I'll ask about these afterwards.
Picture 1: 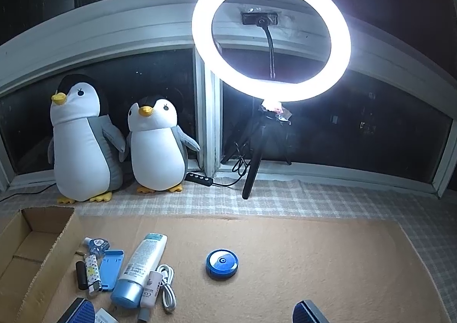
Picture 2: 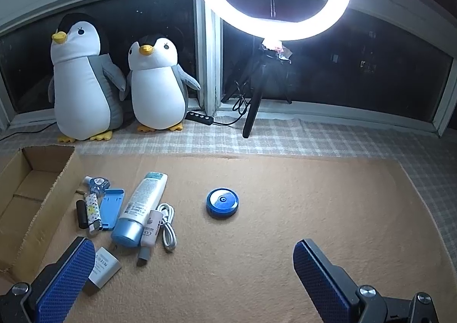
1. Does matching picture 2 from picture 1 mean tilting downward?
Yes
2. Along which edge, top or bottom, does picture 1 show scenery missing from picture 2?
Top
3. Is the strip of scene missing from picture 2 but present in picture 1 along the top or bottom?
Top
